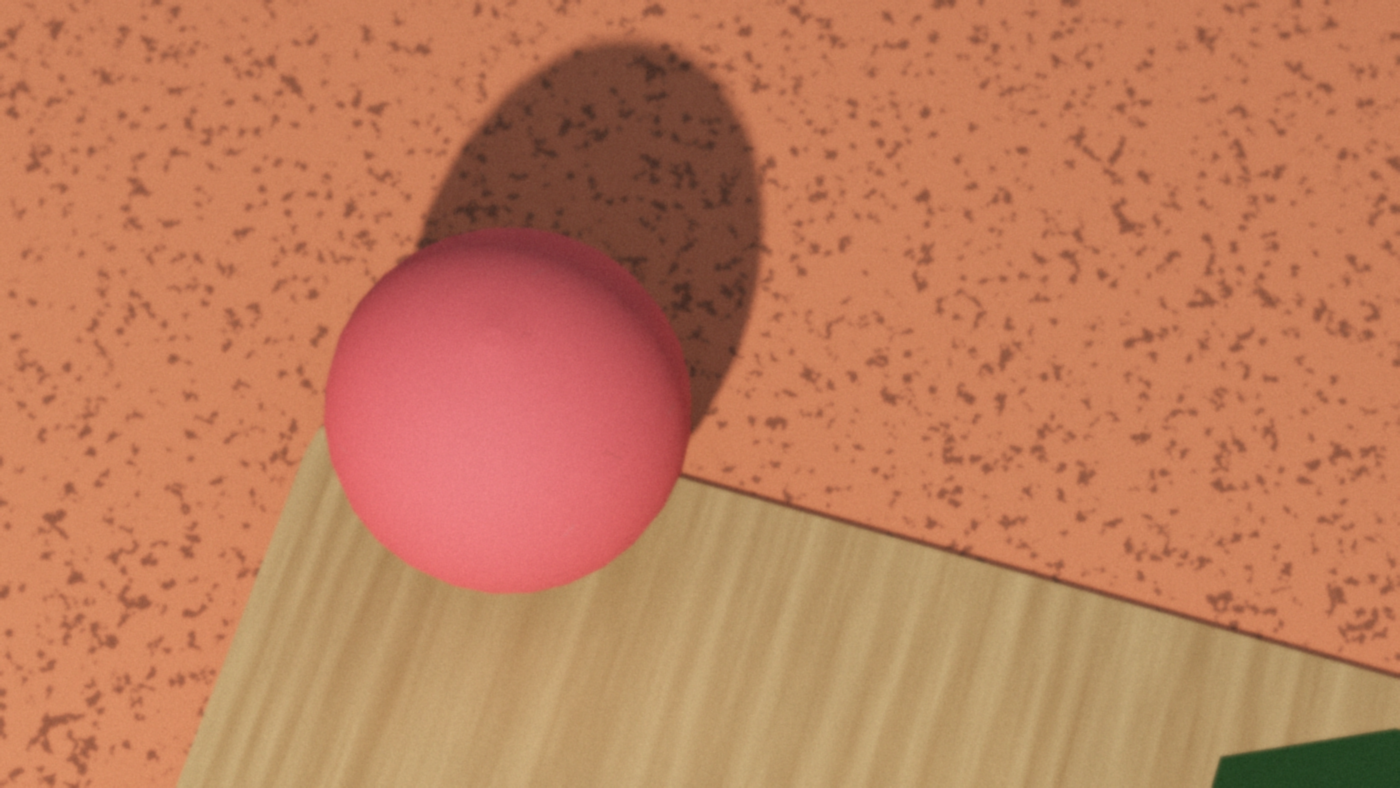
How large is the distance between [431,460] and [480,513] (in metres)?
0.01

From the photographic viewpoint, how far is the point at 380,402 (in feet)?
1.24

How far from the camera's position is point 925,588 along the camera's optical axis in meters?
0.42

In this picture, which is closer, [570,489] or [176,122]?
[570,489]

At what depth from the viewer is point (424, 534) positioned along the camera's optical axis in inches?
15.07

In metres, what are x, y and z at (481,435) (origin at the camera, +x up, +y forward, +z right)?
(-0.006, 0.373, -0.032)

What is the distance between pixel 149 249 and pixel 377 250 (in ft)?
0.13

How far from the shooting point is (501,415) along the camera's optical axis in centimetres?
37.3

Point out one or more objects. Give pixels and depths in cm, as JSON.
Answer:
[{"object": "ball", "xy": [507, 410], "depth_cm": 37.3}]

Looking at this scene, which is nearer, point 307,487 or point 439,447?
point 439,447

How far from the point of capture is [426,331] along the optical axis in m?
0.38

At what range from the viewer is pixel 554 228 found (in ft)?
1.46

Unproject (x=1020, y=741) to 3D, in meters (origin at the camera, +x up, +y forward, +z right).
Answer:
(-0.055, 0.409, 0.051)

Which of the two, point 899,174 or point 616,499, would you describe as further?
point 899,174

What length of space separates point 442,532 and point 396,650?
4.3cm

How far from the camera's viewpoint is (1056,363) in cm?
43.5

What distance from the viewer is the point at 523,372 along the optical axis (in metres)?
0.37

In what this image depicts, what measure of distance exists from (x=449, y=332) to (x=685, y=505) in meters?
0.07
